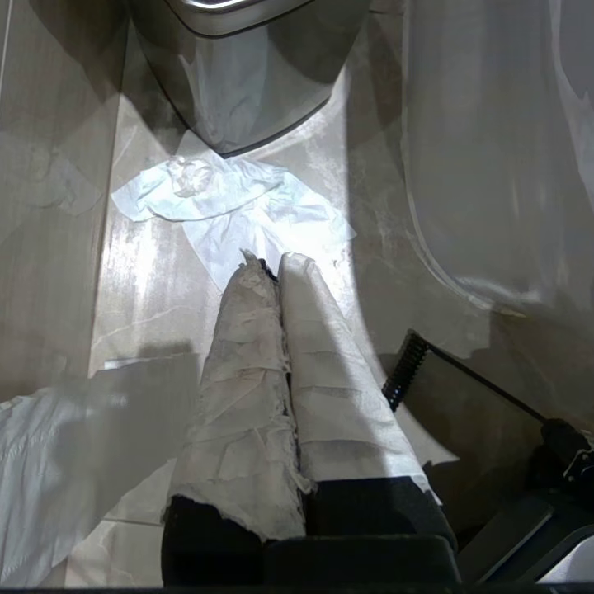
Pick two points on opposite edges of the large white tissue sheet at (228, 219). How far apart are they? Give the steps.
Real span ~ 13.6 cm
Endpoints: (199, 258), (271, 165)
Span in the image = sqrt((271 - 199)**2 + (258 - 165)**2) = 118 px
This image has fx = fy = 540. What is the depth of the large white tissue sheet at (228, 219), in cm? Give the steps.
Depth = focal length * real span / span in the image = 540 * 13.6 / 118 = 62.2 cm
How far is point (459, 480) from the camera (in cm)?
62.3
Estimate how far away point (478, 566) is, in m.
0.418
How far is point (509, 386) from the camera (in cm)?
63.5
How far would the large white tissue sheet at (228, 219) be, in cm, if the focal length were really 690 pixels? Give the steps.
Depth = focal length * real span / span in the image = 690 * 13.6 / 118 = 79.5 cm
